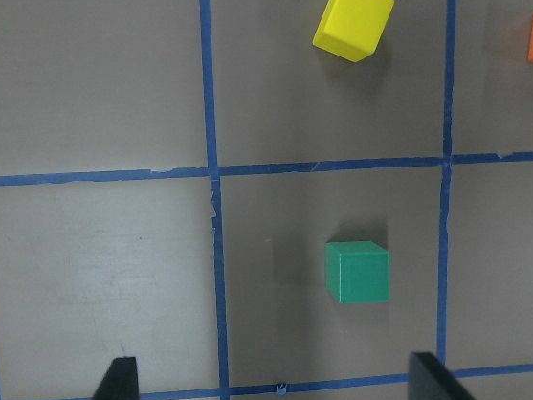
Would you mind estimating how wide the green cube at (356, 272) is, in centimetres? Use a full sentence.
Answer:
The green cube at (356, 272) is roughly 6 centimetres across.
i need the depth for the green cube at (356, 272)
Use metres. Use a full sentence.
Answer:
The distance between the lens and the green cube at (356, 272) is 0.42 metres.
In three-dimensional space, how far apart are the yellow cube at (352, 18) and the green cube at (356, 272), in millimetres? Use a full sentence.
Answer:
Measured in 3D, the distance from the yellow cube at (352, 18) to the green cube at (356, 272) is 227 millimetres.
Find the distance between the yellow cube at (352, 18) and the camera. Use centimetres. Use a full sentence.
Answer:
The distance from the camera to the yellow cube at (352, 18) is 39 centimetres.
